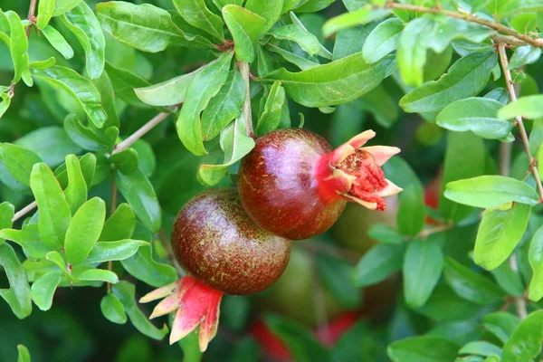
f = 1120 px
Operator: Give me the range from the camera to the ripe pomegranate at (310, 181). I need it in cm. Return JSON.
Robot: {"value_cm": 49.6}
Operator: how far between point (245, 284) and the green leaf at (330, 81)
I need it in cm. Return JSON.
Robot: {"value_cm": 10.3}
Operator: How far from the camera would you say the pomegranate crown at (357, 173) is? I need it in cm. Return JSON.
Robot: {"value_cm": 50.0}
Operator: Need depth of the green leaf at (330, 81) from the camera. I need it in cm. Return JSON.
Robot: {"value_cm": 51.8}
Operator: What's the depth to point (490, 0)? I need it in cm. Return JSON.
Robot: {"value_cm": 47.8}
Operator: Distance from the pomegranate crown at (357, 173) to point (267, 108)? I need it in cm. Return JSON.
Robot: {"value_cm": 5.4}
